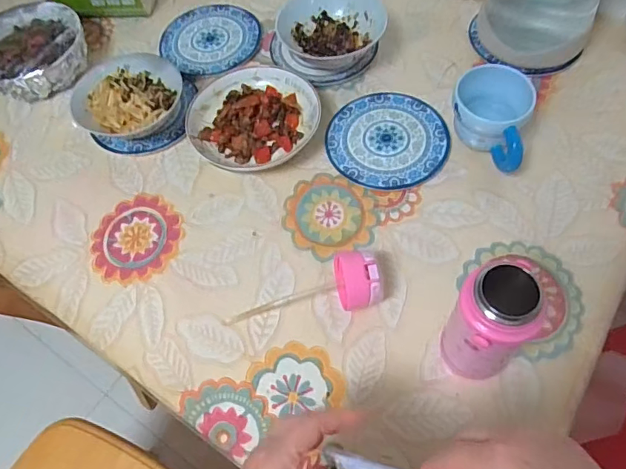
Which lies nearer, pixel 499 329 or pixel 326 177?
pixel 499 329

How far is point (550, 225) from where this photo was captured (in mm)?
587

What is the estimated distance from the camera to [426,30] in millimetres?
777

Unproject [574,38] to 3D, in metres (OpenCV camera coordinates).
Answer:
(0.369, -0.276, 0.673)

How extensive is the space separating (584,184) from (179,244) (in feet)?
1.713

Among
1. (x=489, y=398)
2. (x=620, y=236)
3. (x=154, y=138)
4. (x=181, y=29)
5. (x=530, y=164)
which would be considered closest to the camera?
(x=489, y=398)

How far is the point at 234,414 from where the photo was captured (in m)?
0.513

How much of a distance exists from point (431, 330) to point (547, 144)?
1.021ft

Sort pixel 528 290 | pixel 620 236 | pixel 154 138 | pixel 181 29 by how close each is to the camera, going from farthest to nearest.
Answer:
pixel 181 29
pixel 154 138
pixel 620 236
pixel 528 290

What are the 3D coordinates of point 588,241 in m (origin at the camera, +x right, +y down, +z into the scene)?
(0.329, 0.008, 0.573)

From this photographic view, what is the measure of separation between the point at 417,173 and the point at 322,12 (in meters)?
0.311

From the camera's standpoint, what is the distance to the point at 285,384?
20.58 inches

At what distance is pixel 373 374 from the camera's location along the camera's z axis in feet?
1.706

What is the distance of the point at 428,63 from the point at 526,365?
1.534ft

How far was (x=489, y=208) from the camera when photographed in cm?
60.8

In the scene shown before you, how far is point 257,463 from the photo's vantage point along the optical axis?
0.326 metres

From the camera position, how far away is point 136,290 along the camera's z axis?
595 millimetres

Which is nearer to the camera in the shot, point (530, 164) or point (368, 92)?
point (530, 164)

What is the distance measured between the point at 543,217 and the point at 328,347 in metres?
0.309

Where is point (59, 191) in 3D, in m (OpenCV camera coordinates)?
(-0.353, -0.060, 0.683)

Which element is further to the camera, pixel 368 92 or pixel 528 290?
pixel 368 92

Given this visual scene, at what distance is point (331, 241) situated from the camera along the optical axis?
0.601 metres

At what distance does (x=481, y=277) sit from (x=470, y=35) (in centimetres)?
51.3
